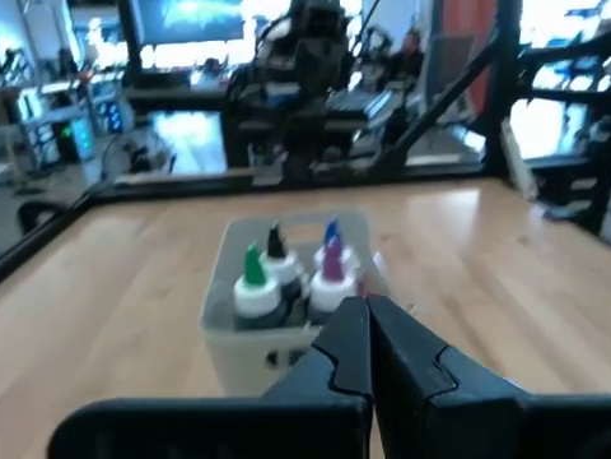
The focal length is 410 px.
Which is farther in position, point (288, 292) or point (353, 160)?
point (353, 160)

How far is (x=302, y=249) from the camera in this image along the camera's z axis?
0.431 metres

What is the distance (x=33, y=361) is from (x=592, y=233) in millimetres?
634

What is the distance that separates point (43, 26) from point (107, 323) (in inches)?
194.06

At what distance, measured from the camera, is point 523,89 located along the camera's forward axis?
689 mm

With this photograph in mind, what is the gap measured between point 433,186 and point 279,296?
0.529 metres

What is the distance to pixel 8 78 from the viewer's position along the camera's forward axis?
3957 millimetres

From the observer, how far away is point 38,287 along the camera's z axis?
485mm

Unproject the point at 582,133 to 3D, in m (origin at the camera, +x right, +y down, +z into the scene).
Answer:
(0.520, -0.181, 0.749)

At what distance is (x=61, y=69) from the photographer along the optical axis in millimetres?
4235

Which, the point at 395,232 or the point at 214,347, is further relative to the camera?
the point at 395,232

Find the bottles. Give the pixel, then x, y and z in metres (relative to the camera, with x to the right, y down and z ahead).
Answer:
(288, 276), at (-0.012, 0.032, 0.288)

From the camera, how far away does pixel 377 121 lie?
3.162ft

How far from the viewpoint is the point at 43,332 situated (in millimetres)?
404

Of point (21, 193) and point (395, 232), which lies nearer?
point (395, 232)

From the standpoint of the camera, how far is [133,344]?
1.228ft

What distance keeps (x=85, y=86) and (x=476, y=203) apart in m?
4.652

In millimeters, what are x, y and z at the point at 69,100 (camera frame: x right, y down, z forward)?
(-2386, -1306, 4259)
